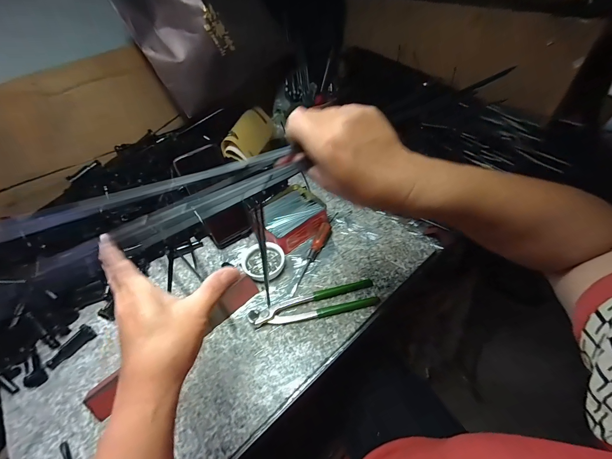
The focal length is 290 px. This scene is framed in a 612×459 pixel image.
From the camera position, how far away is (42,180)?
578 millimetres

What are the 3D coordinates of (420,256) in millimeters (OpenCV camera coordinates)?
(204, 49, 517)

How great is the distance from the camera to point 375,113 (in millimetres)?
251

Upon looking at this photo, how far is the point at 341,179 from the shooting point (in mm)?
248

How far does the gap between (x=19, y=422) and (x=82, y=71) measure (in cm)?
57.7

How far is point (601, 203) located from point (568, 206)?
0.084ft

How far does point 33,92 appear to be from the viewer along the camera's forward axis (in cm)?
51.6

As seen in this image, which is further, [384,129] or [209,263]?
[209,263]

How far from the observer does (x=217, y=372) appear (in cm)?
40.9

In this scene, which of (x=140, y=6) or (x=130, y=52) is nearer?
(x=140, y=6)

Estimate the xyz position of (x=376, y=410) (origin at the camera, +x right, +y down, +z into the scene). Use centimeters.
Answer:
(14.4, 36.9, 59.0)

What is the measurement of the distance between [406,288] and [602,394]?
2.161 ft

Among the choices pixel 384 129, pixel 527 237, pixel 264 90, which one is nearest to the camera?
pixel 384 129

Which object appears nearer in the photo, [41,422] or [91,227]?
[41,422]

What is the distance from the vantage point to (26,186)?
0.563 metres

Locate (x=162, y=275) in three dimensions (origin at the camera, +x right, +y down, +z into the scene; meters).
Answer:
(-0.264, 0.084, 0.535)

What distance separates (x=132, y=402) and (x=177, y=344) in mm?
47

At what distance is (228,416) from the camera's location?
1.218ft

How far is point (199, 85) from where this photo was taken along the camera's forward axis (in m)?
0.593

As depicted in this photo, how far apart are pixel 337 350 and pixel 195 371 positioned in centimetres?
20.5

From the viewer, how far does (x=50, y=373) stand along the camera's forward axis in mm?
428

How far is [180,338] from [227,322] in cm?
24.3

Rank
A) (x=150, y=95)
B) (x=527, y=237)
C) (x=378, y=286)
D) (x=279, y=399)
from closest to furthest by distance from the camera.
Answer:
(x=527, y=237) < (x=279, y=399) < (x=378, y=286) < (x=150, y=95)
